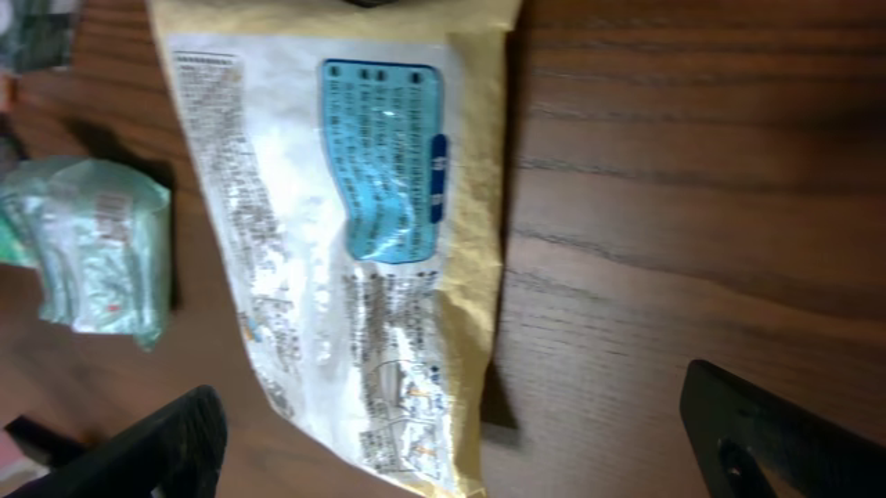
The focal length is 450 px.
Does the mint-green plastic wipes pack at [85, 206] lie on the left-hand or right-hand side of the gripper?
Left.
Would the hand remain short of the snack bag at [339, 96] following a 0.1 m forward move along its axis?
Nope.
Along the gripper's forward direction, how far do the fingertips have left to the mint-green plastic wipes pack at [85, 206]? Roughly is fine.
5 in.
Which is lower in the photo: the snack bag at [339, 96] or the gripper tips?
The gripper tips.
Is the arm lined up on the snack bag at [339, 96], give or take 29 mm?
Nope.
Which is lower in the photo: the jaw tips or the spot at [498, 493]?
The spot at [498, 493].
